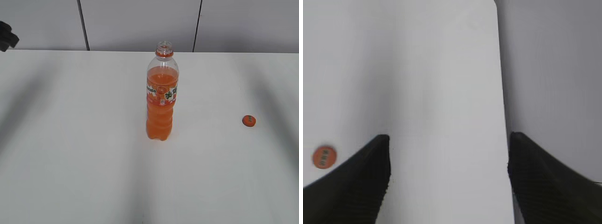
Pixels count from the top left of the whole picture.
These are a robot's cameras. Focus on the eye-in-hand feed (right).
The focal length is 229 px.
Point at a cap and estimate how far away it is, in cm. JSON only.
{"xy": [324, 157], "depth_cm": 30.3}
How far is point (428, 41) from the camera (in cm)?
38.4
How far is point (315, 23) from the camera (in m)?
0.321
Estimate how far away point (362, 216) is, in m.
0.085
